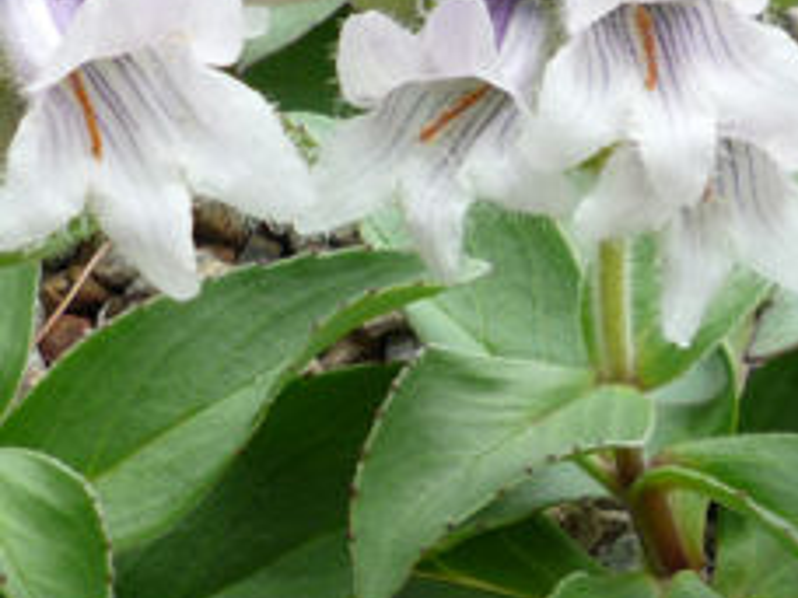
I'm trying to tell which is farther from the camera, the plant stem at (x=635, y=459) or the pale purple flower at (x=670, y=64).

The plant stem, it's more distant.

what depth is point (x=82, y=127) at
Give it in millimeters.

Somewhere near 287 millimeters.

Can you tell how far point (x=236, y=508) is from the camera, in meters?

That's 0.346 meters.

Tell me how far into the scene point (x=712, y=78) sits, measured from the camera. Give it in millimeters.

Point (x=712, y=78) sits about 287 millimeters away.

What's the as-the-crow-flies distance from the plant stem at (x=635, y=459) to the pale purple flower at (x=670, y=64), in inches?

The distance is about 2.6 inches.

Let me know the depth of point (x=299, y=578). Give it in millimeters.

It's roughly 338 millimeters from the lens.

